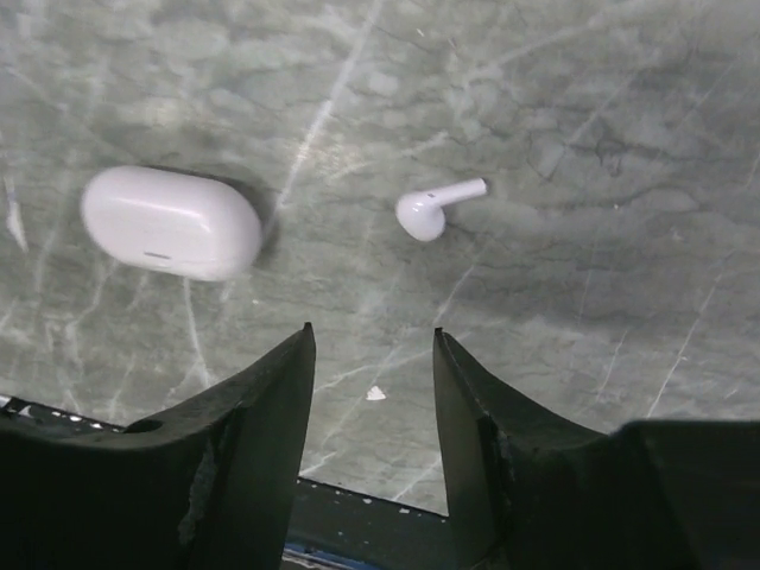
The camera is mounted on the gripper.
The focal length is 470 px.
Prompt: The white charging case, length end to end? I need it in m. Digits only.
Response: 0.067

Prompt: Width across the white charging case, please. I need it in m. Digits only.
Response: 0.036

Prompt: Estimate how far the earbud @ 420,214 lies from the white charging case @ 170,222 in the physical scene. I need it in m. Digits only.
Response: 0.088

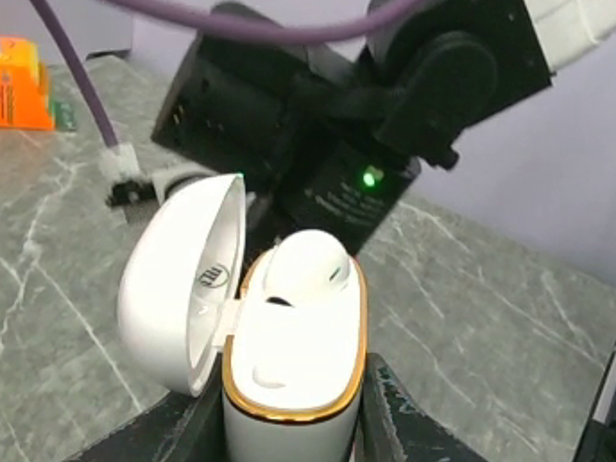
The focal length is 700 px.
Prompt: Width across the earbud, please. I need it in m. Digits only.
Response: 0.016

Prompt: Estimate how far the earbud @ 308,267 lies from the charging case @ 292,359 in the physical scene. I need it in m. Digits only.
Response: 0.021

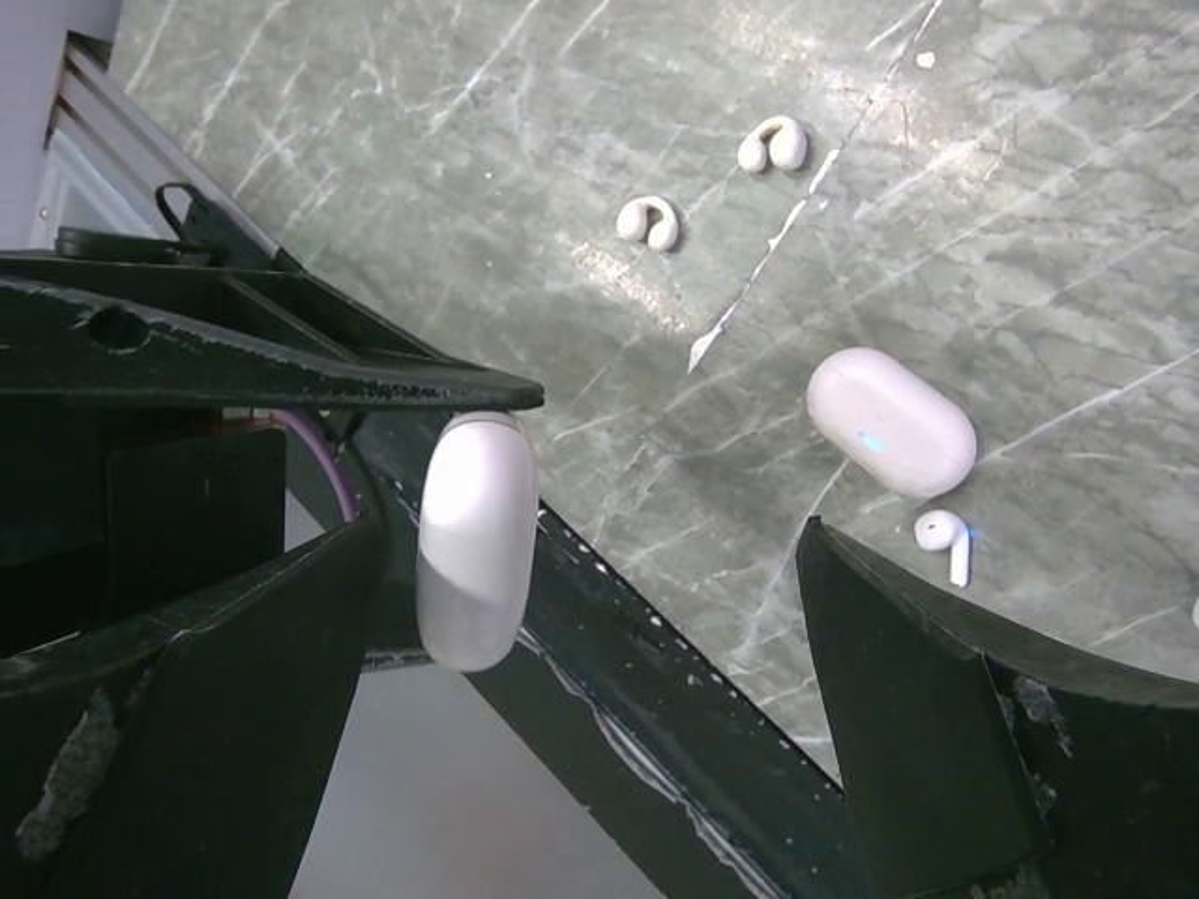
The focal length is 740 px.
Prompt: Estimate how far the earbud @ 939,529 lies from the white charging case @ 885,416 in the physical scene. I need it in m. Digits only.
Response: 0.049

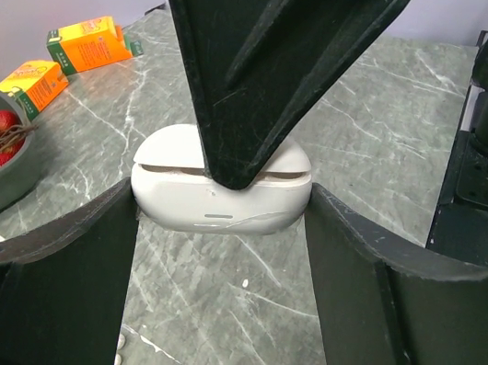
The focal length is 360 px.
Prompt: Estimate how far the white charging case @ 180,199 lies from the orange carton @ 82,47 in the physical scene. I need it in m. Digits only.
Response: 0.642

